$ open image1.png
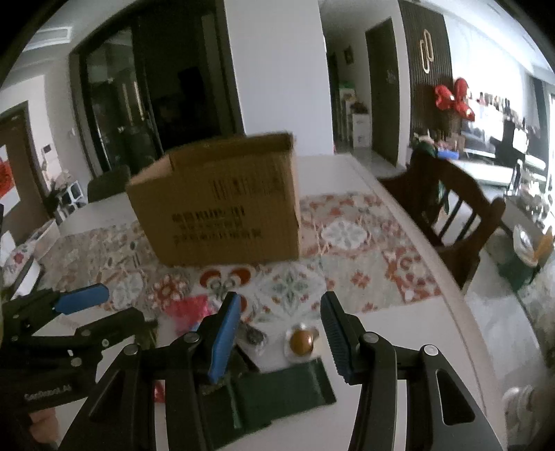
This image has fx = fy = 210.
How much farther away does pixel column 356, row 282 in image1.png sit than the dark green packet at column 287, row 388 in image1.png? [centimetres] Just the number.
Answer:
10.0
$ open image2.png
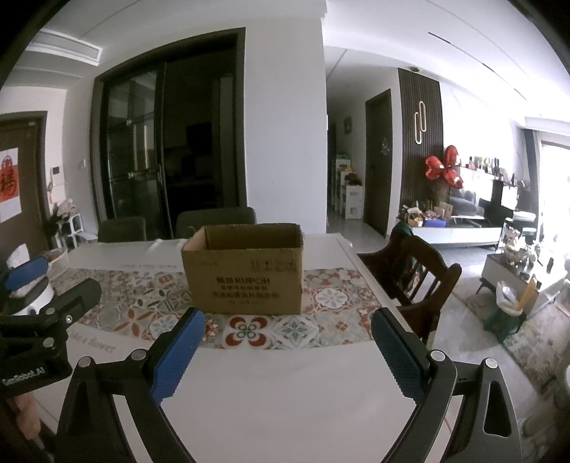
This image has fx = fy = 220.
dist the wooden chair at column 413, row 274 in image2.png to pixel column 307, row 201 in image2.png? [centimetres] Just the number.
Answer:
109.3
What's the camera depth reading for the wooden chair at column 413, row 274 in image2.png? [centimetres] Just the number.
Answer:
63.4
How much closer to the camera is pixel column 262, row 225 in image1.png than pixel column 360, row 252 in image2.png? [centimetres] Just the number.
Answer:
221.4
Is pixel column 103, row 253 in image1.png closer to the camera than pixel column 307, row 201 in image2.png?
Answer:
Yes
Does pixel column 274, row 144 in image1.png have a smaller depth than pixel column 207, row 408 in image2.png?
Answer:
No
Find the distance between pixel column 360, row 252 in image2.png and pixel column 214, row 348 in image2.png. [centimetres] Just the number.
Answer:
234.1
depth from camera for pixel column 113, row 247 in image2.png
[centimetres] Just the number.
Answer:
80.1
